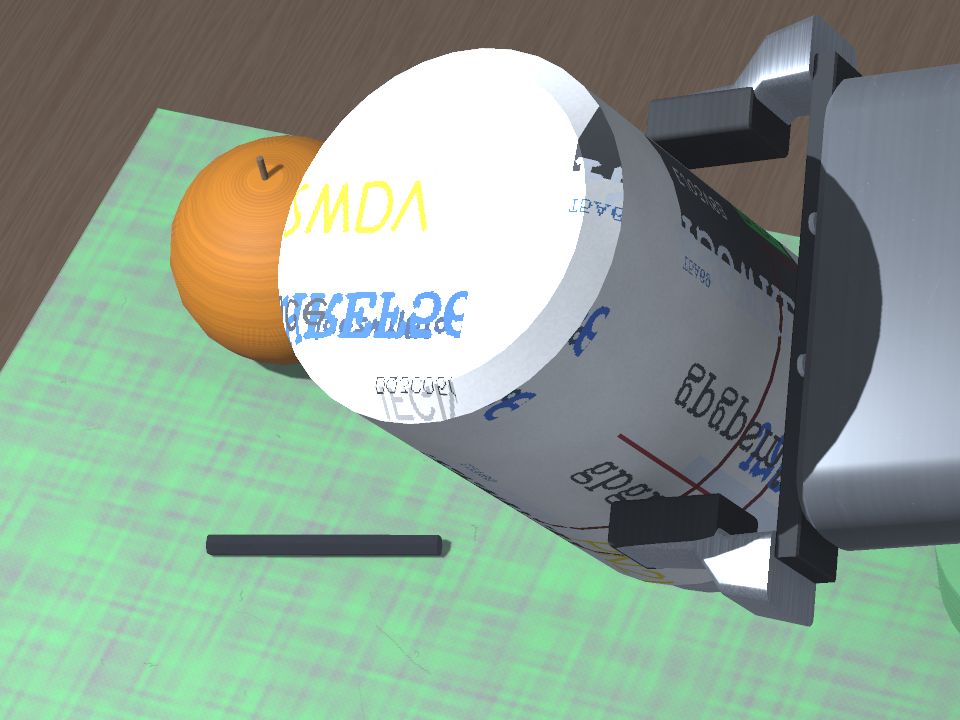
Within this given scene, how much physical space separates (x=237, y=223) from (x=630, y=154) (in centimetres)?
52.5

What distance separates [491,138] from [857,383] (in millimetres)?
97

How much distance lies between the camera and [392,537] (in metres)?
1.365

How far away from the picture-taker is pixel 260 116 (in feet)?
8.422

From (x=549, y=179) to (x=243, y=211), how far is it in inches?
20.84

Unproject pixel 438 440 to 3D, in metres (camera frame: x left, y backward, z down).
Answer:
(0.009, -0.875, 0.018)

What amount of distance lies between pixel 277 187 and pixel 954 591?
0.909 feet

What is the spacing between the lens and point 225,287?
4.538 ft

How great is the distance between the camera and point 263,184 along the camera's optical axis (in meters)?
1.386

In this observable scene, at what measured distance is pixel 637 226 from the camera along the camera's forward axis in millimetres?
861

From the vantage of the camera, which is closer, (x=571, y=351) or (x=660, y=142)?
(x=571, y=351)

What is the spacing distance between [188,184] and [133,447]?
0.126 metres

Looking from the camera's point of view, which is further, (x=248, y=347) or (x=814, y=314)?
(x=248, y=347)

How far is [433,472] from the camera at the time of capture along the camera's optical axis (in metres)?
1.389

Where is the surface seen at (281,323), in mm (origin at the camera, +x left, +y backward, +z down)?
(69, -1385, -13)

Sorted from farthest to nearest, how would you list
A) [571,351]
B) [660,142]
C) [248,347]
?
[248,347] > [660,142] > [571,351]

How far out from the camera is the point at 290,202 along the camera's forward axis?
138.1cm

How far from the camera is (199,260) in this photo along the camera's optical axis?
1387 mm

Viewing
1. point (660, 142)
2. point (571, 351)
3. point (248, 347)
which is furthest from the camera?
point (248, 347)

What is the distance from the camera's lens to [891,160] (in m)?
0.887

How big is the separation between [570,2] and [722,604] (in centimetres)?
129.6

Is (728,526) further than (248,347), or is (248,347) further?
(248,347)

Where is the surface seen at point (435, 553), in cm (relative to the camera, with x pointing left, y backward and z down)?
(1.5, -136.2, 6.6)
